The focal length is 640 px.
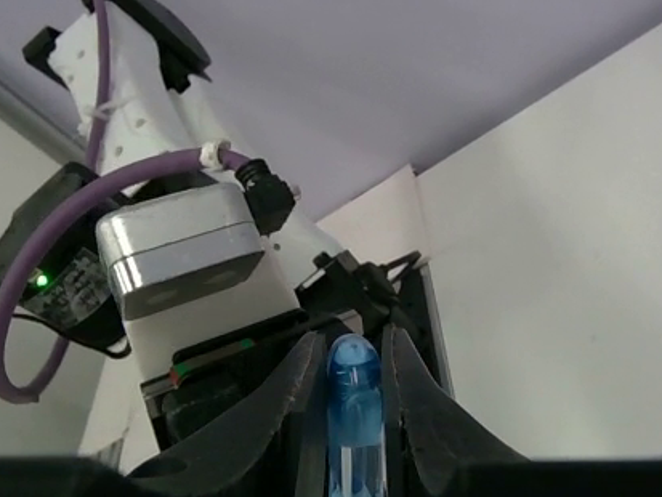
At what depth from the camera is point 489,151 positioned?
2.413ft

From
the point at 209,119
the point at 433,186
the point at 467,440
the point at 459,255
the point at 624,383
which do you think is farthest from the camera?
the point at 433,186

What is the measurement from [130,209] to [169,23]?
1.238 feet

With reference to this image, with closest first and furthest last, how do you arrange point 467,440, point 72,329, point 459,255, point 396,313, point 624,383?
point 467,440 → point 72,329 → point 624,383 → point 396,313 → point 459,255

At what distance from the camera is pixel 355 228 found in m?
0.823

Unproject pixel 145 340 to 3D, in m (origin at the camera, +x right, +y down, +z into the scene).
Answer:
(-0.062, 0.031, 0.216)

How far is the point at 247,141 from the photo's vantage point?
81.2 centimetres

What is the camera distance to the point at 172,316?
218mm

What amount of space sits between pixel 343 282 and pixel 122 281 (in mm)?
351

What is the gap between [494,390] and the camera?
0.530 m

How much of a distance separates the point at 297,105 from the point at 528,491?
0.769 metres

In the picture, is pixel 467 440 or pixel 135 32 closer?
pixel 467 440

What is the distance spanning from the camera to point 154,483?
0.065 metres

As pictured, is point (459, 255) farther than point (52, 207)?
Yes

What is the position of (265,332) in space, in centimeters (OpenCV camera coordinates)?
(-2.3, 2.9, 22.4)

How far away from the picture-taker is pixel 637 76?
0.644 meters

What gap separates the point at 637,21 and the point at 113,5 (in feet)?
1.825

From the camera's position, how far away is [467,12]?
0.694m

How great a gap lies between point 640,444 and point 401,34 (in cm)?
49.7

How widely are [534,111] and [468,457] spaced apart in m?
0.709

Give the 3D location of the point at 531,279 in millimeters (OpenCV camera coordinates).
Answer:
(186, 29, 577)

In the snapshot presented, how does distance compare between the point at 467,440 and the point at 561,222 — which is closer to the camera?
the point at 467,440

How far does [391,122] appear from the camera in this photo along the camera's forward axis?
789 millimetres
